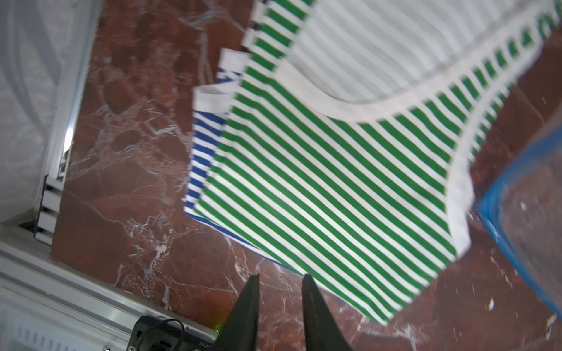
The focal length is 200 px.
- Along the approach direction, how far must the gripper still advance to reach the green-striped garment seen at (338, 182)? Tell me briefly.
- Something like 9.5 cm.
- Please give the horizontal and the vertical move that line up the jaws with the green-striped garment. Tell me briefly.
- Approximately 5.3 cm to the right and 0.1 cm up.
